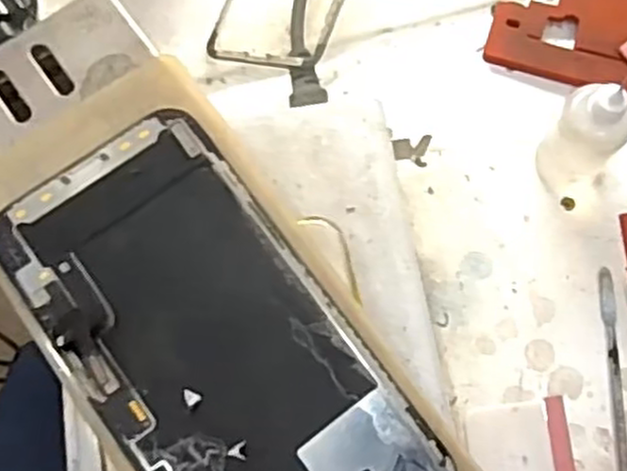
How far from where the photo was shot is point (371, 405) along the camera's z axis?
0.208m

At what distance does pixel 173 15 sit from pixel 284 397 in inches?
10.35

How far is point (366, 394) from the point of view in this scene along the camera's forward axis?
0.209 m

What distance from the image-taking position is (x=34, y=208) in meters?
0.231

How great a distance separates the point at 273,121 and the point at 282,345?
4.85 inches

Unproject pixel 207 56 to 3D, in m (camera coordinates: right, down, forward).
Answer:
(-0.055, -0.095, 0.400)

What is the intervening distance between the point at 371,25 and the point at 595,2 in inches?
5.09

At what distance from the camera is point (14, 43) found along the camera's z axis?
253mm

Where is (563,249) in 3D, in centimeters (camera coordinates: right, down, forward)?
(13.1, 0.8, 37.3)

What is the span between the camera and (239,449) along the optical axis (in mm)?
207

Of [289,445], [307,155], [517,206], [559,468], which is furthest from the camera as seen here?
[517,206]

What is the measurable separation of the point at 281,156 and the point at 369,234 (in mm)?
48

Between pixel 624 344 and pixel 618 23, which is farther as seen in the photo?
pixel 618 23

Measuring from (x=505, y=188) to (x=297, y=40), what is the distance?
0.135m

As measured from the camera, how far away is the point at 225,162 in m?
0.230

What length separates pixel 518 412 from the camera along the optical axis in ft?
1.157

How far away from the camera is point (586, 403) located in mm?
352

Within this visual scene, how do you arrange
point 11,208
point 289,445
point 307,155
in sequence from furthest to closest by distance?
point 307,155, point 11,208, point 289,445

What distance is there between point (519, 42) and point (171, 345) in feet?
0.902

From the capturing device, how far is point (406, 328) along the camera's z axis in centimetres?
28.4

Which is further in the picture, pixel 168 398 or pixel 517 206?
pixel 517 206

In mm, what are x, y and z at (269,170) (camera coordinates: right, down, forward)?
(-17, -26, 302)

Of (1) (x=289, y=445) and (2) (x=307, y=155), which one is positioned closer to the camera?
(1) (x=289, y=445)
